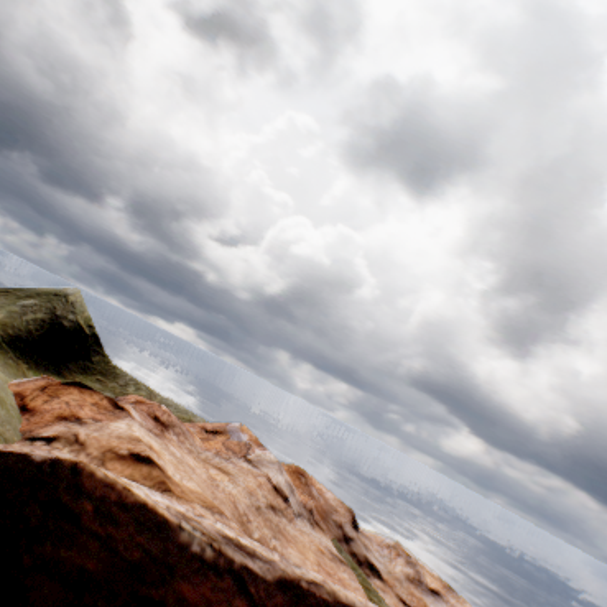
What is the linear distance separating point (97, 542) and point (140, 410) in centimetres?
824

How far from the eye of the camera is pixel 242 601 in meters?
11.6

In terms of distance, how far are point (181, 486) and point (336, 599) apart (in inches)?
195

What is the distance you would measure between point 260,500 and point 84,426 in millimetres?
8056

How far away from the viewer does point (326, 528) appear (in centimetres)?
2825

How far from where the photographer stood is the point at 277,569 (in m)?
12.3

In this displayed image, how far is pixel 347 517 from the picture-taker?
101ft

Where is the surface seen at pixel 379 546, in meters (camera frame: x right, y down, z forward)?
(4.31, 14.94, 33.70)

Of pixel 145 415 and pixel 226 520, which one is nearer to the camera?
pixel 226 520

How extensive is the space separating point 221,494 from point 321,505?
41.4 feet

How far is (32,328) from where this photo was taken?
2865cm

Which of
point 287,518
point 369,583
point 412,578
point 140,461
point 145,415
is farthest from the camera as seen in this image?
point 412,578

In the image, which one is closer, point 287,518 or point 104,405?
point 104,405

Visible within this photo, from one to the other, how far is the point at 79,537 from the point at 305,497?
17288 mm

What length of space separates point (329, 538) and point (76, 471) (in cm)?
1934

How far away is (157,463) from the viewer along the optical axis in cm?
1410

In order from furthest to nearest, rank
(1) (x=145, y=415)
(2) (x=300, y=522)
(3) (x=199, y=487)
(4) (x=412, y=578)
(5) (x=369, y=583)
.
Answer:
(4) (x=412, y=578) → (5) (x=369, y=583) → (2) (x=300, y=522) → (1) (x=145, y=415) → (3) (x=199, y=487)

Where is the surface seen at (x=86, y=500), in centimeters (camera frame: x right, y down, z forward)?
(-479, 434, 1098)

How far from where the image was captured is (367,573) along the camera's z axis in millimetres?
29439

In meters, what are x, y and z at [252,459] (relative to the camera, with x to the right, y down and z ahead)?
(-2.40, 6.88, 23.16)

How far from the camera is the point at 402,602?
30.3 meters

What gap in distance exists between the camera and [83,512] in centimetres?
1084
